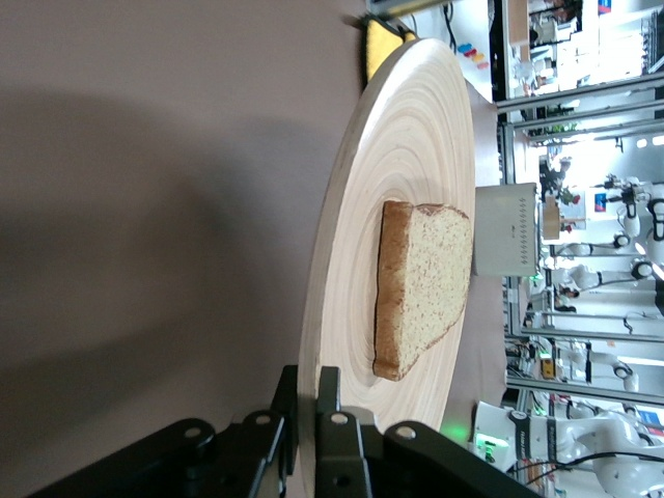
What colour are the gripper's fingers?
Black

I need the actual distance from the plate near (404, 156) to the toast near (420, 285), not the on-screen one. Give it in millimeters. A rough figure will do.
89 mm

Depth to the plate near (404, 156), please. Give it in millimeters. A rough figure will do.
263 mm

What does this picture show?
A black gripper holds the edge of a round wooden plate with a slice of bread on it, above a table in a room with several robot arms in the background.

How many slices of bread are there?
One

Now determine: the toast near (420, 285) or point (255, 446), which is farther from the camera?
The toast near (420, 285)

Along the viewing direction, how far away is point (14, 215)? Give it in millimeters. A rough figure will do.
194 mm

